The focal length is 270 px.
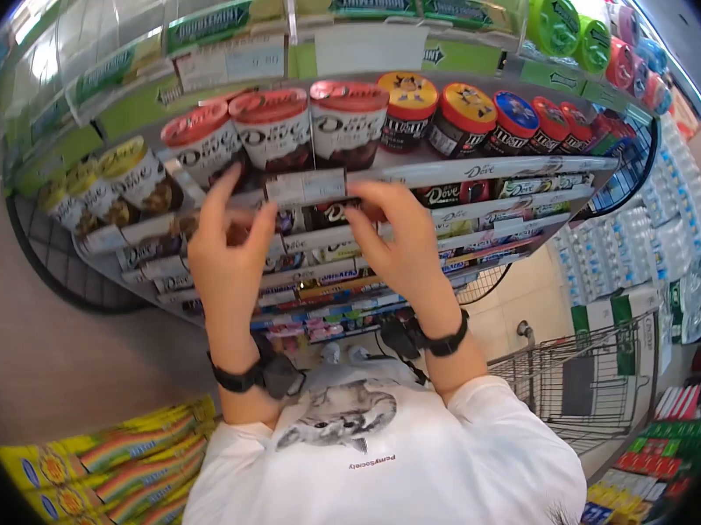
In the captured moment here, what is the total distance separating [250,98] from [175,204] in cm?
13.5

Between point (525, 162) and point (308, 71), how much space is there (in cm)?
27.9

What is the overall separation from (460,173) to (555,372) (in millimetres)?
1160

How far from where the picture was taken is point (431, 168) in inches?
10.53

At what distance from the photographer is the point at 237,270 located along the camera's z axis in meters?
0.199

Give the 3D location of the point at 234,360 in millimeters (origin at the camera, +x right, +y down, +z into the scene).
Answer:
(-113, 98, 235)

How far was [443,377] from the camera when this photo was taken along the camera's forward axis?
33.4 cm

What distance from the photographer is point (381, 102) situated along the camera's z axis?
17.4 cm

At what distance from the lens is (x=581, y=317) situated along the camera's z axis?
1.293 m

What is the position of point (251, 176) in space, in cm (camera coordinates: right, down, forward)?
(-10.2, -8.7, 25.3)

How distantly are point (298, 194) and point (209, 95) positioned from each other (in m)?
0.126

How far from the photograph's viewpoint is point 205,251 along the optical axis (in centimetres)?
18.8

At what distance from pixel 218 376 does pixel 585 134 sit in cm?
57.4

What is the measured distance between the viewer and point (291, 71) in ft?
0.487

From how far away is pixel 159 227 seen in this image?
227 mm

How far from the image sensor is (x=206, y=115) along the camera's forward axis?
0.505 feet

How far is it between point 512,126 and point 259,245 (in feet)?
0.930

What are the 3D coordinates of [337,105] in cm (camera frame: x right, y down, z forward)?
(-1.0, -11.4, 17.2)
